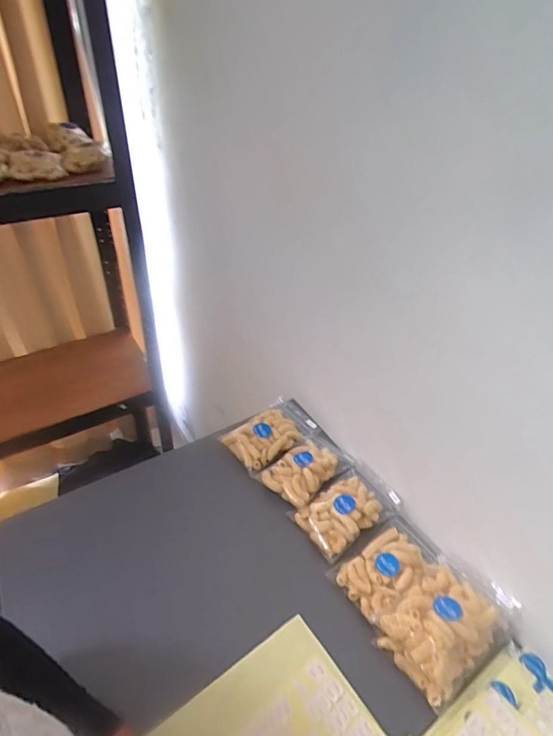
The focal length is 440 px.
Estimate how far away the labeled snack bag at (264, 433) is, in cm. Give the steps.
Edges: (237, 458), (306, 412)
Actual size ≈ 13.4 cm
Size in the image = √((306 − 237)² + (458 − 412)²) = 83 px
Depth = focal length × actual size ÷ size in the image = 440 × 13.4 ÷ 83 = 71.0 cm
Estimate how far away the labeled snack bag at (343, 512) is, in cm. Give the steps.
Edges: (310, 540), (376, 486)
Actual size ≈ 11.8 cm
Size in the image = √((376 − 310)² + (540 − 486)²) = 85 px
Depth = focal length × actual size ÷ size in the image = 440 × 11.8 ÷ 85 = 61.1 cm
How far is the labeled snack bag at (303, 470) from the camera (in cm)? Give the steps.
Edges: (326, 447), (279, 495)
Actual size ≈ 10.1 cm
Size in the image = √((326 − 279)² + (495 − 447)²) = 67 px
Depth = focal length × actual size ÷ size in the image = 440 × 10.1 ÷ 67 = 66.3 cm
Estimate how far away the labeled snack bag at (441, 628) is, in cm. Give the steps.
Edges: (479, 591), (402, 672)
Actual size ≈ 12.5 cm
Size in the image = √((479 − 402)² + (672 − 591)²) = 112 px
Depth = focal length × actual size ÷ size in the image = 440 × 12.5 ÷ 112 = 49.1 cm
